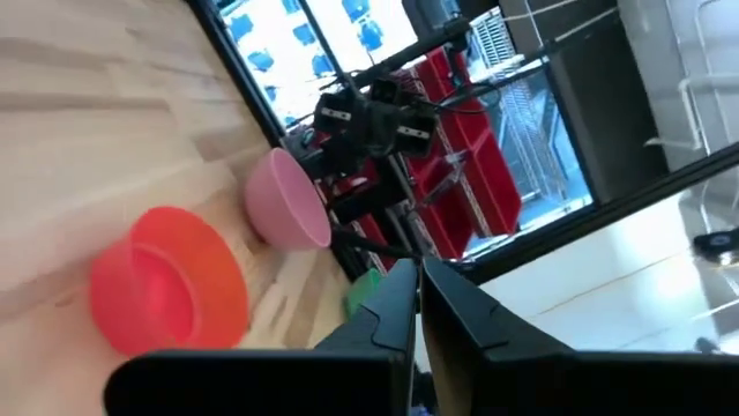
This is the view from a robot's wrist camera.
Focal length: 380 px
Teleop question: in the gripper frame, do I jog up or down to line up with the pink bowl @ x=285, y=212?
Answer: down
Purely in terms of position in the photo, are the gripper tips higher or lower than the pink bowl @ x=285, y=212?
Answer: lower
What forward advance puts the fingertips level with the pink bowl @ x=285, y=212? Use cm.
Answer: 33.9cm
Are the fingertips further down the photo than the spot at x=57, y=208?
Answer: yes
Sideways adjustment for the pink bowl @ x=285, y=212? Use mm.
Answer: 119mm to the left
